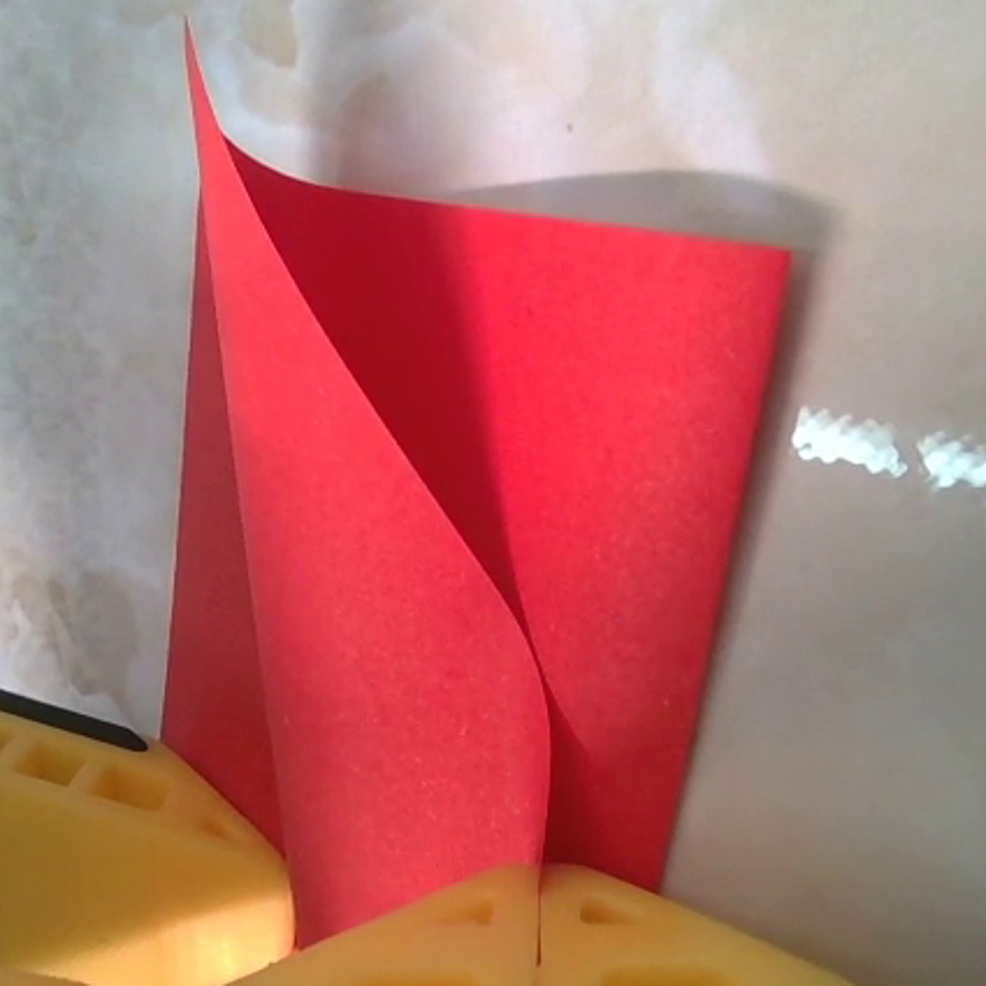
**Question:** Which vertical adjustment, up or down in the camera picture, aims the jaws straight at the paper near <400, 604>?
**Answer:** up

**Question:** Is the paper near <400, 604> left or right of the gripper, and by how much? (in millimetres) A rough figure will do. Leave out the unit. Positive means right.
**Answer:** -16

